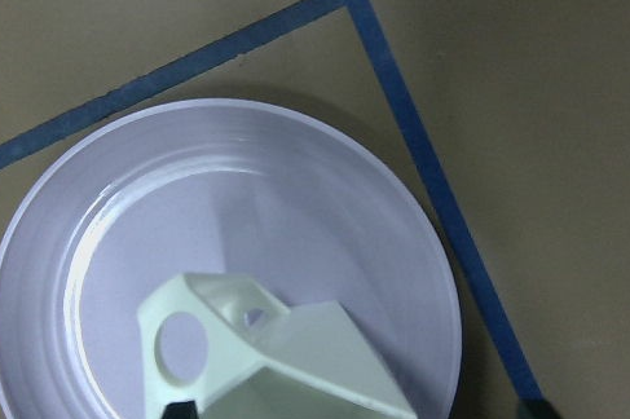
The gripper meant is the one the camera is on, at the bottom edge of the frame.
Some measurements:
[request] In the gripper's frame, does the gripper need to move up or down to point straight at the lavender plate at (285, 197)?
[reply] Shift up.
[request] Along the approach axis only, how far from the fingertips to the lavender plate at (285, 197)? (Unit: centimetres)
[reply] Around 10.7 cm forward.
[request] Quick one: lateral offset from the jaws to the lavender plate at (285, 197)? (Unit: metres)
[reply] Best guess: 0.026 m to the left.
